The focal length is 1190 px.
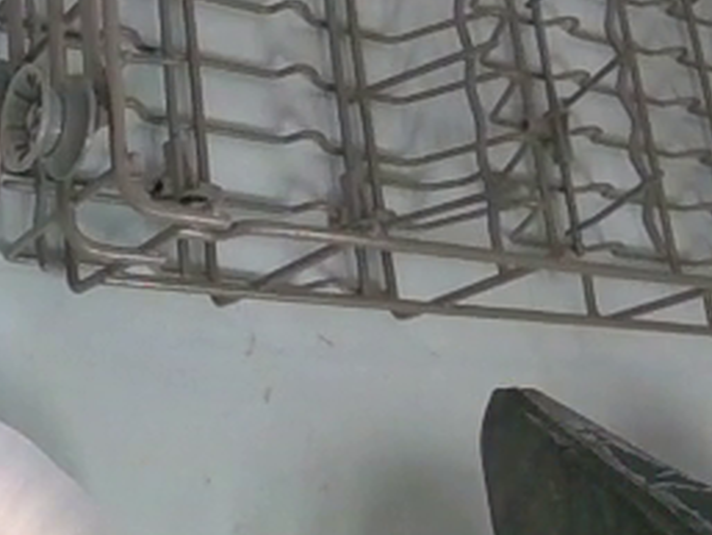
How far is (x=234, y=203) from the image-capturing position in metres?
0.451

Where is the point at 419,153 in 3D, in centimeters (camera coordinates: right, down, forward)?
(2.5, -4.9, 52.4)

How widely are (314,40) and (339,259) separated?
0.097 m

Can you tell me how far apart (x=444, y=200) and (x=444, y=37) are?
0.272 ft

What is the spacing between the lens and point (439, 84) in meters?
0.547

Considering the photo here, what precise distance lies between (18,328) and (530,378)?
23.6 centimetres

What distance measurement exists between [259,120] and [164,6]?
58mm

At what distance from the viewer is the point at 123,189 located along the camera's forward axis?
0.316 m

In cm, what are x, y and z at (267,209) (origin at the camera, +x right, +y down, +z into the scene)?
(-3.6, -2.2, 46.0)

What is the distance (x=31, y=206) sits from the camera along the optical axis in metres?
0.394

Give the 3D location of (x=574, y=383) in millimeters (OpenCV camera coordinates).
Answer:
(92, 51, 544)

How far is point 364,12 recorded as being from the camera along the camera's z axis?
1.731 ft

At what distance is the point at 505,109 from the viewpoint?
22.47 inches

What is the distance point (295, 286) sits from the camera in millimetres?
453

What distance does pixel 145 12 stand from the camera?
450mm

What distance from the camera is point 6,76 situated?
14.30 inches
